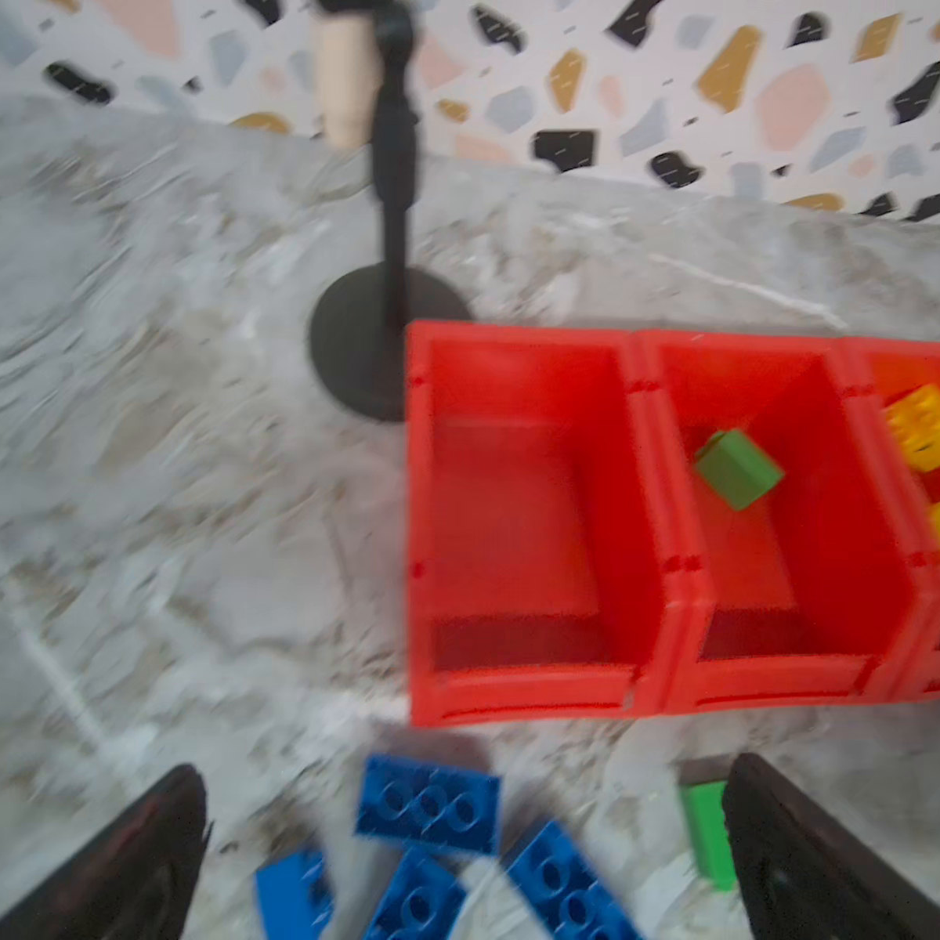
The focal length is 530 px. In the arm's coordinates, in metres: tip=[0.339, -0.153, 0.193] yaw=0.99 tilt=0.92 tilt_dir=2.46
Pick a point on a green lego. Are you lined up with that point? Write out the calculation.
Green lego: pixel (699, 797)
Going straight down, the gripper lands at: (413, 781)
Error right in the image ~ 0.139 m
Error up in the image ~ -0.009 m
Image right, in the arm's axes = (cos(yaw), sin(yaw)) = (cos(0.99), sin(0.99)) = (0.549, 0.836)
Image up, in the arm's axes = (-sin(yaw), cos(yaw)) = (-0.836, 0.549)
Move = error right * image right + error up * image up = 0.139 * (0.549, 0.836) + (-0.009) * (-0.836, 0.549) = (0.084, 0.111) m
New position = tip + move = (0.339, -0.153) + (0.084, 0.111) = (0.423, -0.042) m
Distance to move = sqrt(0.084**2 + 0.111**2) = 0.139 m
Lined up (within 0.02 m)? 0.139 >= 0.02, so no
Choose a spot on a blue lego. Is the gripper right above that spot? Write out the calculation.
Blue lego: pixel (428, 804)
Going straight down, the gripper lands at: (413, 781)
Error right in the image ~ 0.007 m
Error up in the image ~ -0.009 m
Image right, in the arm's axes = (cos(yaw), sin(yaw)) = (cos(0.99), sin(0.99)) = (0.549, 0.836)
Image up, in the arm's axes = (-sin(yaw), cos(yaw)) = (-0.836, 0.549)
Move = error right * image right + error up * image up = 0.007 * (0.549, 0.836) + (-0.009) * (-0.836, 0.549) = (0.011, 0.001) m
New position = tip + move = (0.339, -0.153) + (0.011, 0.001) = (0.350, -0.152) m
Distance to move = sqrt(0.011**2 + 0.001**2) = 0.011 m
Lined up (within 0.02 m)? 0.011 < 0.02, so yes
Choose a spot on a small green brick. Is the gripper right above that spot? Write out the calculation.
Small green brick: pixel (735, 468)
Going straight down, the gripper lands at: (413, 781)
Error right in the image ~ 0.186 m
Error up in the image ~ 0.153 m
Image right, in the arm's axes = (cos(yaw), sin(yaw)) = (cos(0.99), sin(0.99)) = (0.549, 0.836)
Image up, in the arm's axes = (-sin(yaw), cos(yaw)) = (-0.836, 0.549)
Move = error right * image right + error up * image up = 0.186 * (0.549, 0.836) + 0.153 * (-0.836, 0.549) = (-0.026, 0.239) m
New position = tip + move = (0.339, -0.153) + (-0.026, 0.239) = (0.313, 0.086) m
Distance to move = sqrt((-0.026)**2 + 0.239**2) = 0.240 m
Lined up (within 0.02 m)? 0.240 >= 0.02, so no
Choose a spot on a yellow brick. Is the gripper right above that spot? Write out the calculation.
Yellow brick: pixel (929, 425)
Going straight down, the gripper lands at: (413, 781)
Error right in the image ~ 0.297 m
Error up in the image ~ 0.172 m
Image right, in the arm's axes = (cos(yaw), sin(yaw)) = (cos(0.99), sin(0.99)) = (0.549, 0.836)
Image up, in the arm's axes = (-sin(yaw), cos(yaw)) = (-0.836, 0.549)
Move = error right * image right + error up * image up = 0.297 * (0.549, 0.836) + 0.172 * (-0.836, 0.549) = (0.019, 0.343) m
New position = tip + move = (0.339, -0.153) + (0.019, 0.343) = (0.358, 0.190) m
Distance to move = sqrt(0.019**2 + 0.343**2) = 0.344 m
Lined up (within 0.02 m)? 0.344 >= 0.02, so no
